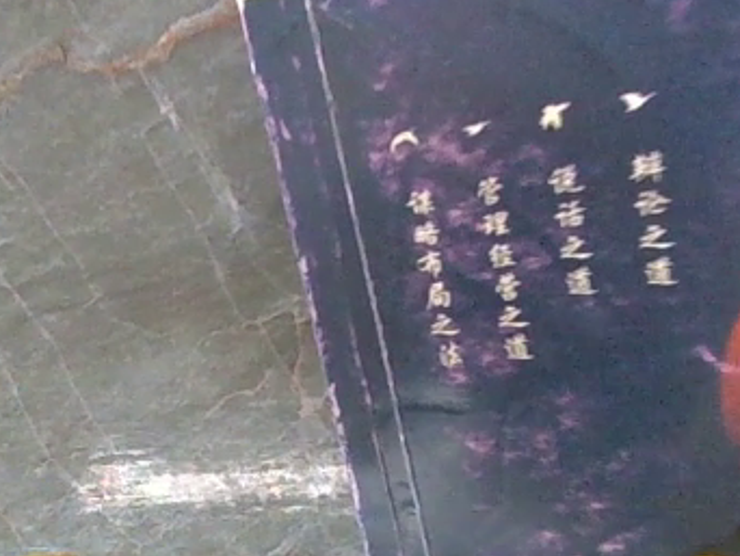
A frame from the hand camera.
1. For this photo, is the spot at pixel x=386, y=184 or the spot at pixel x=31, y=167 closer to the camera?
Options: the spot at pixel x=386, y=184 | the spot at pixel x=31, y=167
the spot at pixel x=386, y=184
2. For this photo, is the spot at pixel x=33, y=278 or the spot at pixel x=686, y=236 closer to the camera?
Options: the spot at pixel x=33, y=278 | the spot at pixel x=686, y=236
the spot at pixel x=686, y=236
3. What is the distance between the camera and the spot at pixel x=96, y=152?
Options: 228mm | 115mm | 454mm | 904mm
115mm
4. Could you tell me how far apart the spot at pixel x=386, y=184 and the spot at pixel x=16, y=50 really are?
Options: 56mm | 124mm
56mm
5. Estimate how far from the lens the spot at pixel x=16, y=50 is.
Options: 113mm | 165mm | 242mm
113mm
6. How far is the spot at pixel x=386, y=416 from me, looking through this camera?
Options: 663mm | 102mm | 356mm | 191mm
102mm
